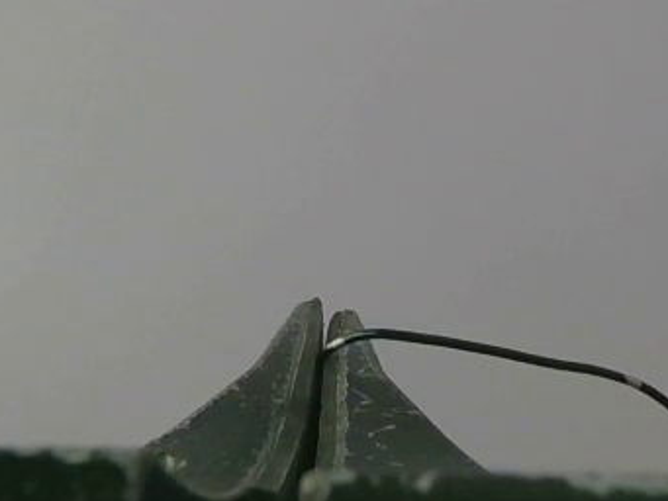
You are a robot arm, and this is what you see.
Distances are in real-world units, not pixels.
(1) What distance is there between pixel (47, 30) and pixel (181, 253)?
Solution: 15.8 centimetres
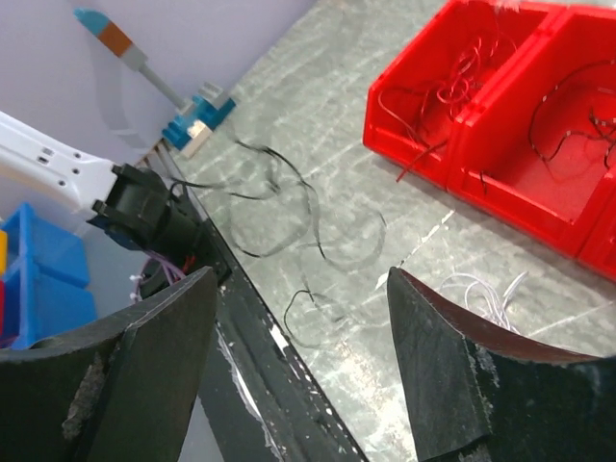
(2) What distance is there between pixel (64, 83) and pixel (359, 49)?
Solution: 47.1 centimetres
